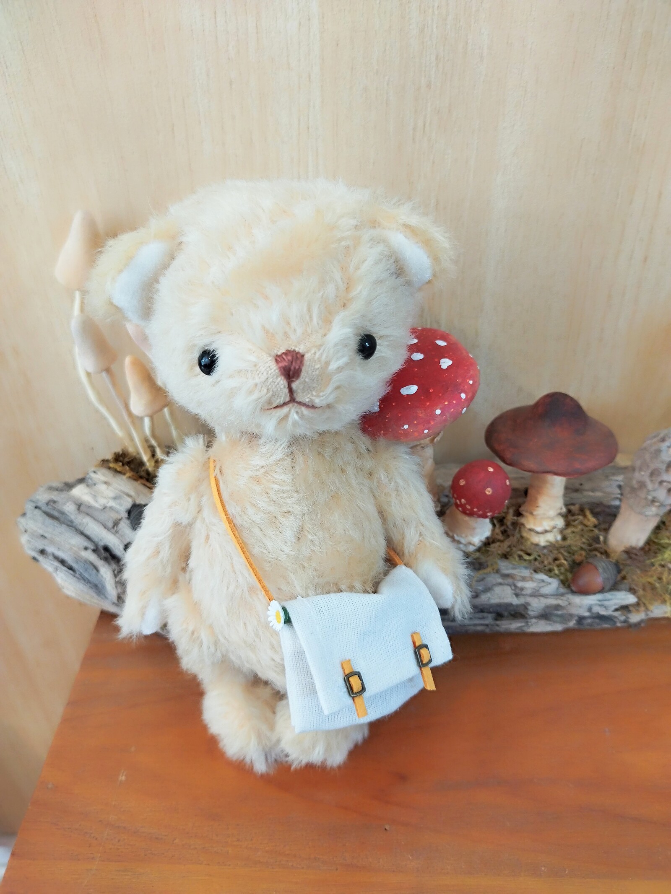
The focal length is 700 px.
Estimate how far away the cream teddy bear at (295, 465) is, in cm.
25.2
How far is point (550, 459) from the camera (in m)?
0.302
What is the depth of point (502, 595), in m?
0.322
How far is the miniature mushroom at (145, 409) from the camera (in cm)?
33.6
